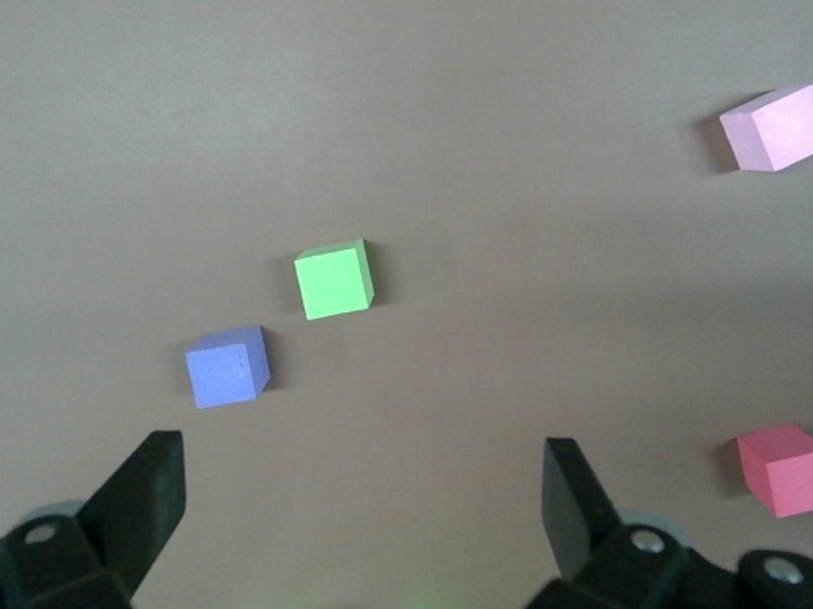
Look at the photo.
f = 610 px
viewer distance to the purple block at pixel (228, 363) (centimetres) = 60
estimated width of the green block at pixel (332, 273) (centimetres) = 7
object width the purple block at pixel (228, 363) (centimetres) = 7
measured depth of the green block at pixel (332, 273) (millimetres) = 584
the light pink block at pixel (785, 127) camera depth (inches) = 22
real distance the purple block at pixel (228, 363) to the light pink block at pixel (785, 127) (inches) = 22
